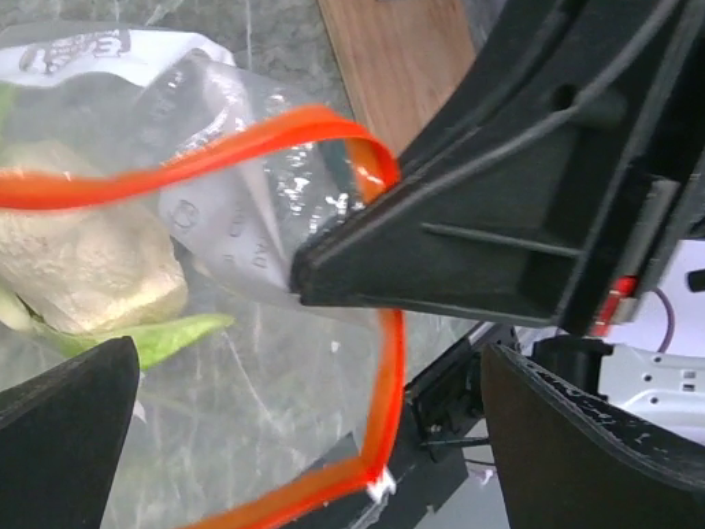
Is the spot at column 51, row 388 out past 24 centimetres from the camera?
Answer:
Nope.
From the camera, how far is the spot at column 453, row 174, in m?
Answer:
0.149
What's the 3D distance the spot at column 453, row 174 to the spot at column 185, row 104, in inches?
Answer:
2.6
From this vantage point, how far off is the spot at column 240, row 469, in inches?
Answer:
16.2
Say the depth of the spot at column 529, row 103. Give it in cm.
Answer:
15.3
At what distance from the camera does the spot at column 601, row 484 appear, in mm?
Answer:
82
